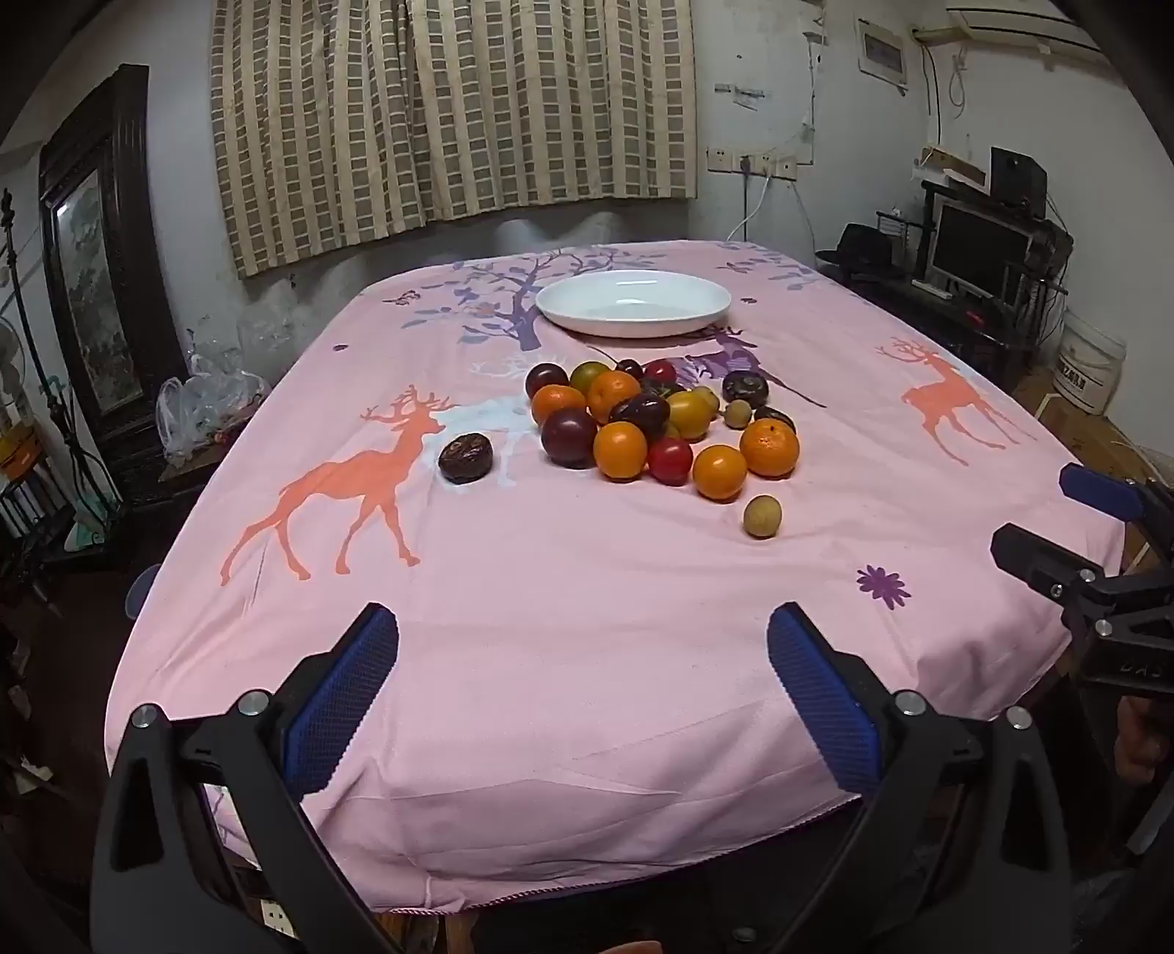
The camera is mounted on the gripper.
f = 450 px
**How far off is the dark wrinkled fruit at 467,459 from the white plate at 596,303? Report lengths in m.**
The segment joining the white plate at 596,303 and the dark wrinkled fruit at 467,459 has a length of 0.39m.

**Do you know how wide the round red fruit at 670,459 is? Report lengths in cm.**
The round red fruit at 670,459 has a width of 3cm.

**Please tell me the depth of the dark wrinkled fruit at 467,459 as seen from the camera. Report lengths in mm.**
The range from the camera to the dark wrinkled fruit at 467,459 is 321mm.

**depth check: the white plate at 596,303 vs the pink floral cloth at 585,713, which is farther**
Checking the white plate at 596,303 against the pink floral cloth at 585,713, the farther from the camera turns out to be the white plate.

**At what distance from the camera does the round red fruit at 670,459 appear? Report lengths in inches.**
The range from the camera to the round red fruit at 670,459 is 12in.

